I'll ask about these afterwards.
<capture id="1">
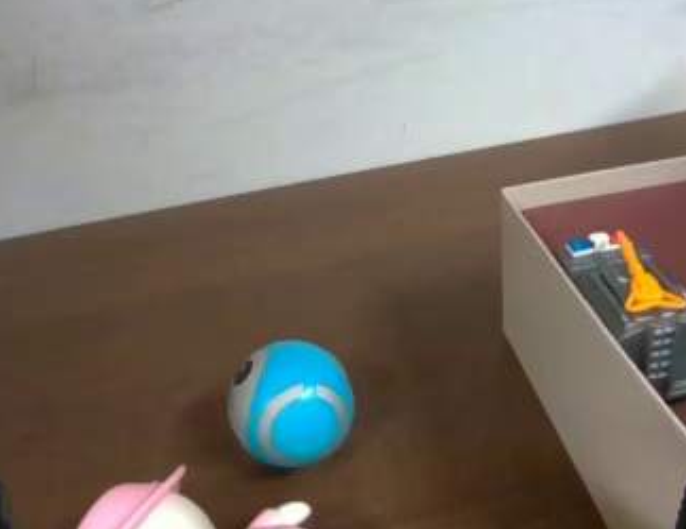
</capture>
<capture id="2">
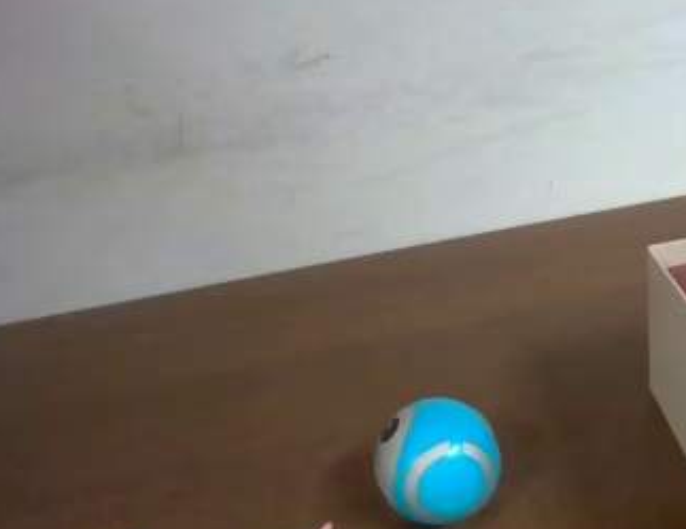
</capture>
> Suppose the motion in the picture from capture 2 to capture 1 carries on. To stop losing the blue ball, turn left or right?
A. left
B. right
A. left
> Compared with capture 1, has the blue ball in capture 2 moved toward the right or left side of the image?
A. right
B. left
A. right
